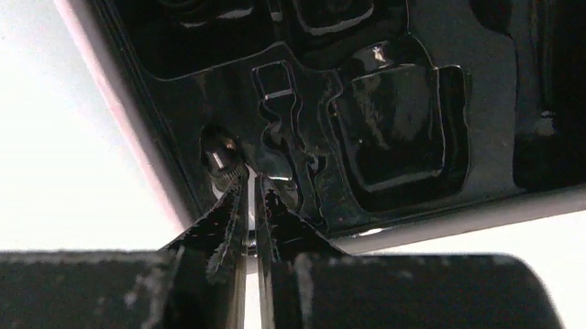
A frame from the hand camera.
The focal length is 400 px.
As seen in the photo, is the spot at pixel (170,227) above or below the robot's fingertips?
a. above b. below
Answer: b
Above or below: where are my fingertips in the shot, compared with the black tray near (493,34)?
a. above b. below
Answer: b
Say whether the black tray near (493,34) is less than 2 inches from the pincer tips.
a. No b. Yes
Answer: a
